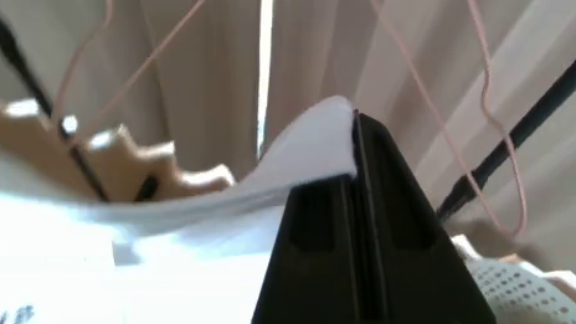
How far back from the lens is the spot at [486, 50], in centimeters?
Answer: around 64.4 centimeters
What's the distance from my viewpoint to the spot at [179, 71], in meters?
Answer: around 0.992 meters
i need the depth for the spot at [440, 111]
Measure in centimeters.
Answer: around 81.8 centimeters
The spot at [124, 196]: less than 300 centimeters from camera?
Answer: yes
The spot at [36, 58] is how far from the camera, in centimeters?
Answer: around 114.3 centimeters
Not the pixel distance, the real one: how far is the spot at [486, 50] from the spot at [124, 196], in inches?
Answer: around 46.5 inches
